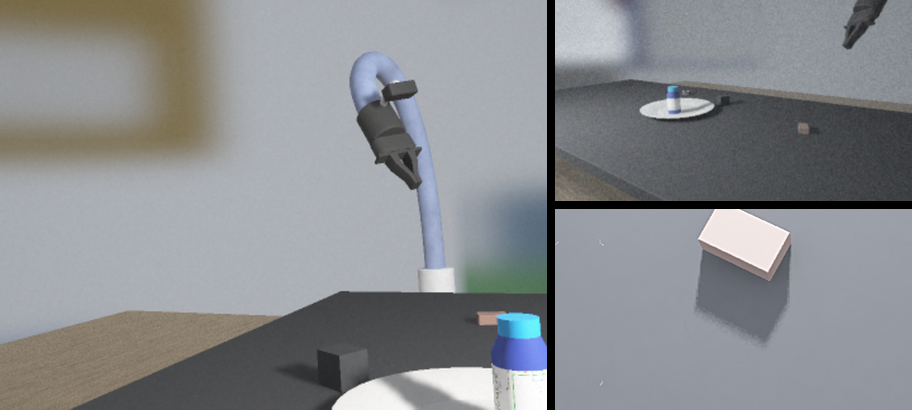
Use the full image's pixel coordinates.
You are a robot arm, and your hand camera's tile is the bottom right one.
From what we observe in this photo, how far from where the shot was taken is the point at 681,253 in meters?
0.400

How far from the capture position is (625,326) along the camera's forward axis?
1.288 feet

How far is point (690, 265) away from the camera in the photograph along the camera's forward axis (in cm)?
39.8

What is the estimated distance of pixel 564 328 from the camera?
39.7cm

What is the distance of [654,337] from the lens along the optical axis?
1.276 ft

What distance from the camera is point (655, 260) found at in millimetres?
401
